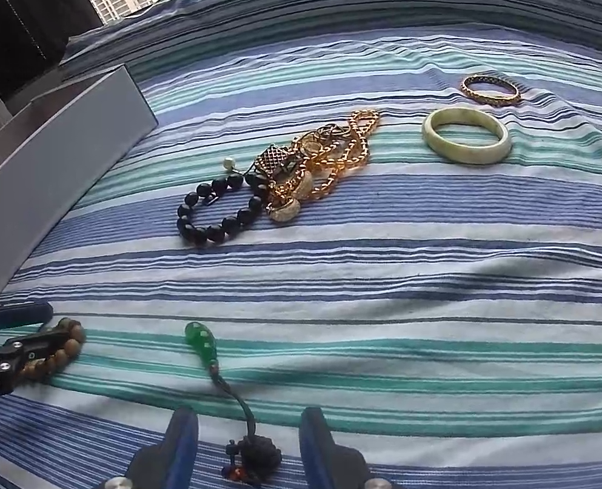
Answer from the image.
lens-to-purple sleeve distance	not in the image
green pendant in frame	yes
